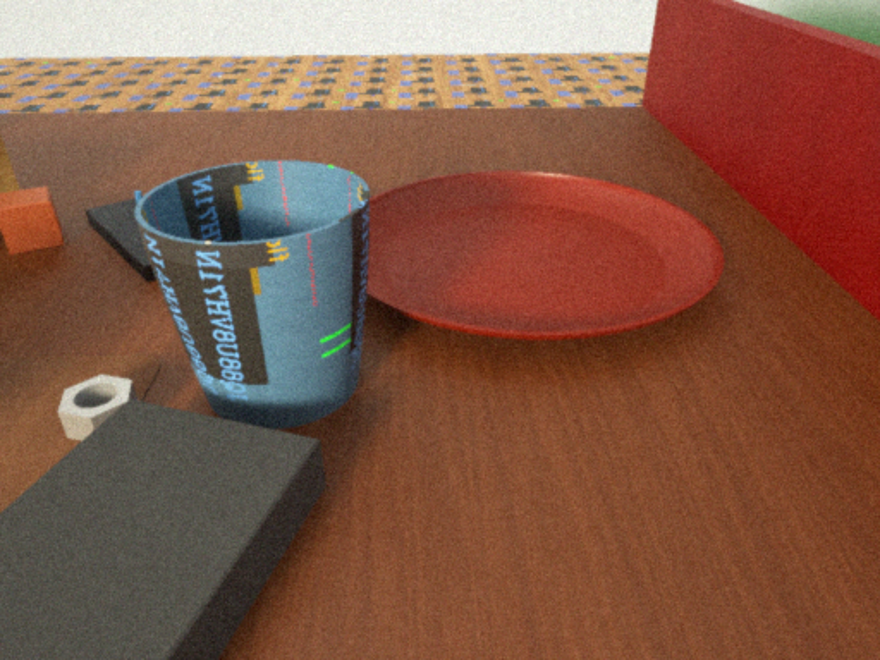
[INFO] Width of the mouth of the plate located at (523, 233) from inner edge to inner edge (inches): 8.6
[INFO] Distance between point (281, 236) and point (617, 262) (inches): 7.8
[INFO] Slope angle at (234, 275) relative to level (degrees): 87
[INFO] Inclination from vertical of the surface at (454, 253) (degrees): 90
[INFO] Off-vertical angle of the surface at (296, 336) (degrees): 7
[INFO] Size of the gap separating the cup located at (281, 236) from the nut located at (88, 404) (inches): 1.0
